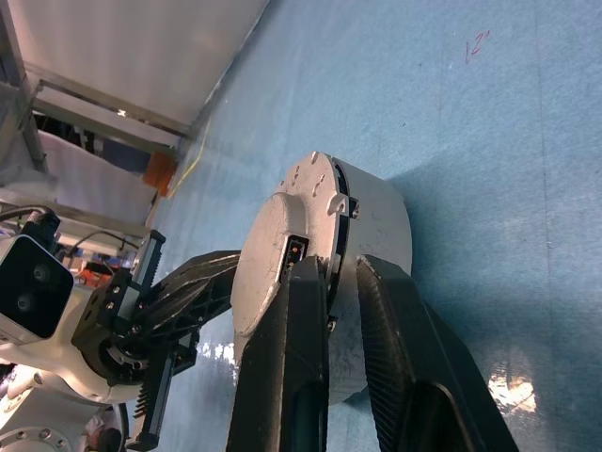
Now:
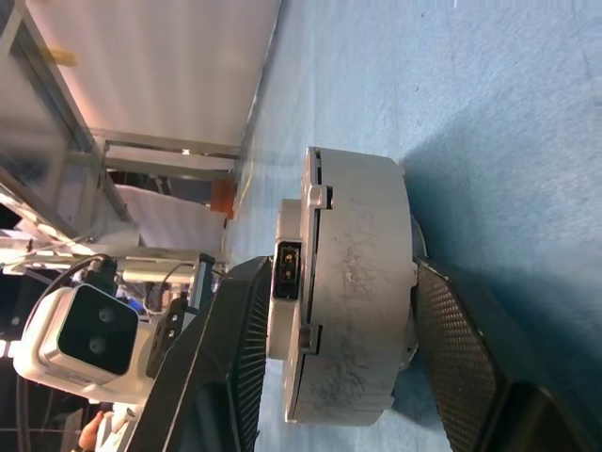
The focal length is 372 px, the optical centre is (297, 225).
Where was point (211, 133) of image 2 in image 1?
[162, 104]
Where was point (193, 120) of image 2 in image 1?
[146, 86]
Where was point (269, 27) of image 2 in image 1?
[251, 20]
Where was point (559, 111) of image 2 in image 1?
[517, 173]
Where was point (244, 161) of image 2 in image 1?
[192, 142]
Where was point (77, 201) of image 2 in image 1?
out of view
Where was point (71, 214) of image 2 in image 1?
out of view
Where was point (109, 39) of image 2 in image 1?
out of view
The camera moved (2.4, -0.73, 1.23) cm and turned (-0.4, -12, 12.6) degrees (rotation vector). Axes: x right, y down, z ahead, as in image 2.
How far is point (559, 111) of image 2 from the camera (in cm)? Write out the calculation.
In image 1: (517, 173)
Lens distortion: small
With the camera's turn undone = (517, 173) rotated by (0.4, 12, -12.6) degrees = (618, 98)
Parallax in x = 618 - 559 = 59 px
Pixels from centre = 618 - 297 = 321 px
Depth = (focal length * move right - pixels from centre * move ahead) / parallax = (372 * 2.4 - 321 * 1.23) / 59 = (892.8 - 394.83) / 59 = 497.97 / 59 = 8.4 cm
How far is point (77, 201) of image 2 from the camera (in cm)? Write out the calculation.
In image 1: out of view, so can't triangulate
Estimated depth ≈ 90.9 cm
